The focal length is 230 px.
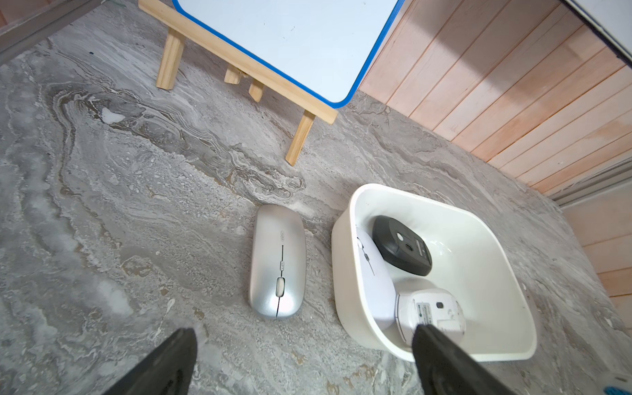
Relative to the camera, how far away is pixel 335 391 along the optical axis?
208 mm

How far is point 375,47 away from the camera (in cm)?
23.9

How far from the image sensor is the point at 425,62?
471 millimetres

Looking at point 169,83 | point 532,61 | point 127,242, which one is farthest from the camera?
point 532,61

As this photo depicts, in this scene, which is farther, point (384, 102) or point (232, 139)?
point (384, 102)

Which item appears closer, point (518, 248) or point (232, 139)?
point (232, 139)

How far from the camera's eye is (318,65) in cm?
24.8

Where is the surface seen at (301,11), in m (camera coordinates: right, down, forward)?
(-0.015, -0.169, 0.229)

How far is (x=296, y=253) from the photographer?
230 millimetres

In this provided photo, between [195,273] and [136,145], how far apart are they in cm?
14.3

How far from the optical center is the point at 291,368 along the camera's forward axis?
0.20 metres

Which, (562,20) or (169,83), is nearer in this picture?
(169,83)

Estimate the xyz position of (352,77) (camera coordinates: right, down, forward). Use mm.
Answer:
(39, -120, 252)

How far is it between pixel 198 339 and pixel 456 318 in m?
0.27

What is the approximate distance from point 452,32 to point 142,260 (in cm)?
56.6

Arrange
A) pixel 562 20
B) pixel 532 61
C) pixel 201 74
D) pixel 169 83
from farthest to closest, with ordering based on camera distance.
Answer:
1. pixel 532 61
2. pixel 562 20
3. pixel 201 74
4. pixel 169 83

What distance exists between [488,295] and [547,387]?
0.521 feet

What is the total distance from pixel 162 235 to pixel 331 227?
0.18m

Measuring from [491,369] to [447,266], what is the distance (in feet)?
0.41

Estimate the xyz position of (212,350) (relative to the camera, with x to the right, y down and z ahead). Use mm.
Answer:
(-85, 117, 182)

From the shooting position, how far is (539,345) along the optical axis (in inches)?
14.29

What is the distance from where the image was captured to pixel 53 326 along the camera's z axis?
0.15 m

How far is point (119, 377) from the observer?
5.93 inches
